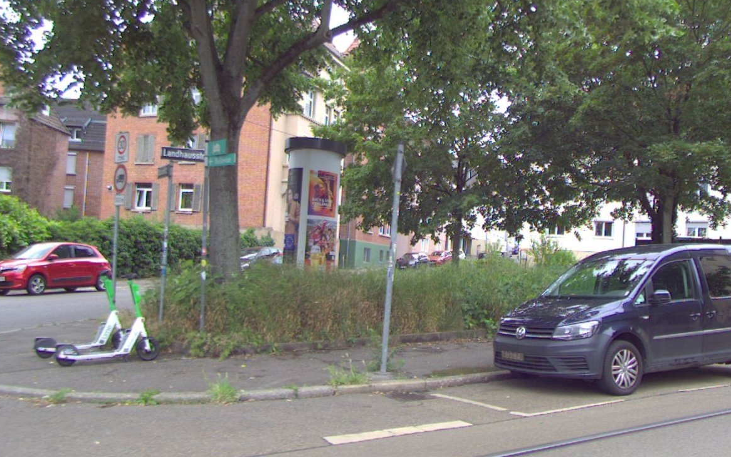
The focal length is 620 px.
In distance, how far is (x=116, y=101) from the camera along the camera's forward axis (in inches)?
586

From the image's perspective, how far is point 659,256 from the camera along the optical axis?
7755 mm

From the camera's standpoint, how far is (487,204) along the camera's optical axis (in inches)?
942

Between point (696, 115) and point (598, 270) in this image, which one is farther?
point (696, 115)

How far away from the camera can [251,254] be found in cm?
1114

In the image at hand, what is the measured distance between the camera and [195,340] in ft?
28.6

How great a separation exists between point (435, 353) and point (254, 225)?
28.5 metres

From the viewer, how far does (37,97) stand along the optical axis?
13.0 m

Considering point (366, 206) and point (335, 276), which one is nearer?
point (335, 276)

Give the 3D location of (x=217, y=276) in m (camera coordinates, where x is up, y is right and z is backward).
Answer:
(-0.75, -2.42, -10.04)

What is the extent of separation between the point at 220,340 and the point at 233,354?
1.17 ft

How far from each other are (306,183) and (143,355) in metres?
7.98

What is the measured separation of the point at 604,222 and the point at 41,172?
4480 cm

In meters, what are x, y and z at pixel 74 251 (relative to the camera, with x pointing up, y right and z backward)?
(-0.68, -9.03, -19.18)

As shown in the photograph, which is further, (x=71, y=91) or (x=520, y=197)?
(x=520, y=197)

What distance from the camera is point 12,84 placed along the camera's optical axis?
12622mm

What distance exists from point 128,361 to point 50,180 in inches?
1810

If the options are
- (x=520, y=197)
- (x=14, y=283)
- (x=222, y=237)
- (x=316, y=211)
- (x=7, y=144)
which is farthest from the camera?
(x=7, y=144)

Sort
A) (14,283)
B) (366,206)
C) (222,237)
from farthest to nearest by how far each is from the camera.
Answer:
(366,206)
(14,283)
(222,237)

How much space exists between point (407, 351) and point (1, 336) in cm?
646

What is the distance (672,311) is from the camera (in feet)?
25.2

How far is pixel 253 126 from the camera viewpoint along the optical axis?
37.2 meters

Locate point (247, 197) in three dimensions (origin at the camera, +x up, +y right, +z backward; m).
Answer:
(1.78, -7.00, -36.95)
